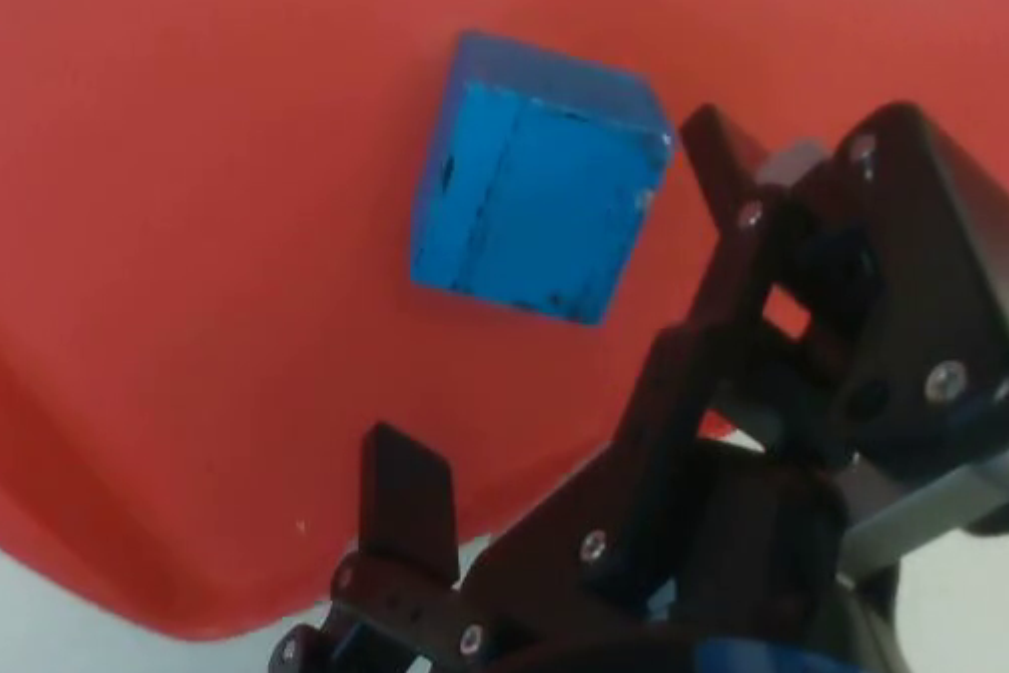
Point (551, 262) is 2.0 in above the table.
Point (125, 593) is 0.8 in above the table.
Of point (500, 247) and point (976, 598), point (976, 598) is lower.
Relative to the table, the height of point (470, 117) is 2.1 in.
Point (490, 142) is 2.1 in above the table.
